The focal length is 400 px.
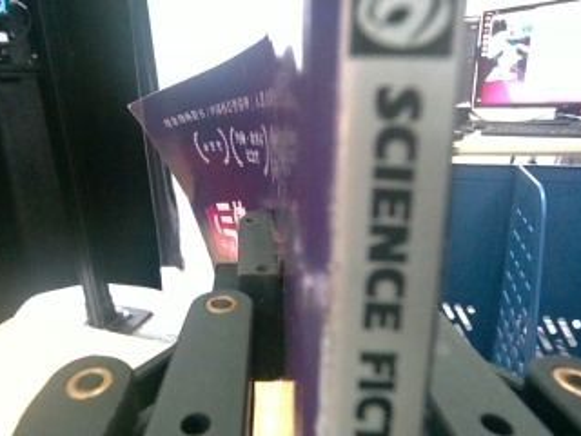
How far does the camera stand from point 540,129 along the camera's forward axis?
156.1 cm

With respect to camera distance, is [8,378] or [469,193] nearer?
[469,193]

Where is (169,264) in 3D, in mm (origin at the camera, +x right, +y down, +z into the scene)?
(-631, 242, 2009)

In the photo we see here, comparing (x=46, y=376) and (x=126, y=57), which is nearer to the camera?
(x=46, y=376)

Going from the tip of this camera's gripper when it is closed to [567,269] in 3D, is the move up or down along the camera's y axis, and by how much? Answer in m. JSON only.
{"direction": "down", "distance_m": 0.035}

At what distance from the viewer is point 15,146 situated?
130.9 cm

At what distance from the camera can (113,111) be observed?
139.3 cm

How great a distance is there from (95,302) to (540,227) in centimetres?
164.3

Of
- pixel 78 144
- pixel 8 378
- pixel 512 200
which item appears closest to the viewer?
pixel 512 200

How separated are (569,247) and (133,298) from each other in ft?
5.879

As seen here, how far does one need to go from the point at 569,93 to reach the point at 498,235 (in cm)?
158.1

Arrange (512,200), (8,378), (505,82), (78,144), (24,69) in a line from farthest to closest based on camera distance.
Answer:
1. (505,82)
2. (78,144)
3. (24,69)
4. (8,378)
5. (512,200)

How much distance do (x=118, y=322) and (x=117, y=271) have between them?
0.742 feet

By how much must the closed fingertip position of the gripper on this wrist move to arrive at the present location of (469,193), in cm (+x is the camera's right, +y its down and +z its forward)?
(15.4, -3.0, 24.1)

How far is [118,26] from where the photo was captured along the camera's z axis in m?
1.314

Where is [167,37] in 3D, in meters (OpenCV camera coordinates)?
(-0.543, -0.801, 1.698)

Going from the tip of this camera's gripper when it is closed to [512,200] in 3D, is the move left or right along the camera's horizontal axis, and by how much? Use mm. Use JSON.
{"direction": "right", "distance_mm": 184}

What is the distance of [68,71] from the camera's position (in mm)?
1338

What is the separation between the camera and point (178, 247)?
1.998m

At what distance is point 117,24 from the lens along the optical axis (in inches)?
51.61

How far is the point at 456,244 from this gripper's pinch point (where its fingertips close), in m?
0.298

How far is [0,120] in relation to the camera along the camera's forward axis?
126.0cm

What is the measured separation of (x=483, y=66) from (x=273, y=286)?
6.242 ft

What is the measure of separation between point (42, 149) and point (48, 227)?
0.979 ft

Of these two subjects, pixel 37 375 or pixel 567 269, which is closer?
pixel 567 269

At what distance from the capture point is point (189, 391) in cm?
5.3

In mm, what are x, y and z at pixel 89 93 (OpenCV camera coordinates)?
(-732, -455, 1374)
